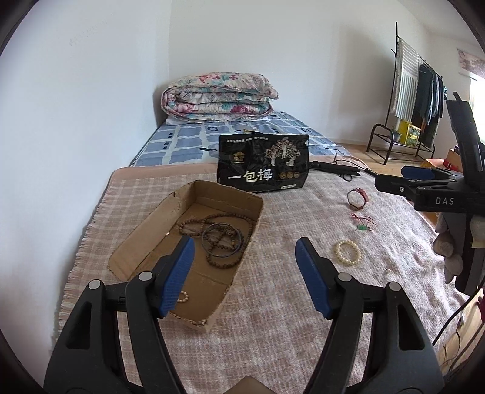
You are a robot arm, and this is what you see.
[request] If only the right half of the picture were blacked out, would the cardboard box near (x=155, y=237) be mostly blacked out too?
1: no 2: yes
[reply] 1: no
[request] Is the cardboard box near (x=155, y=237)'s pixel x-coordinate greater than half the image width?
1: no 2: yes
[reply] 1: no
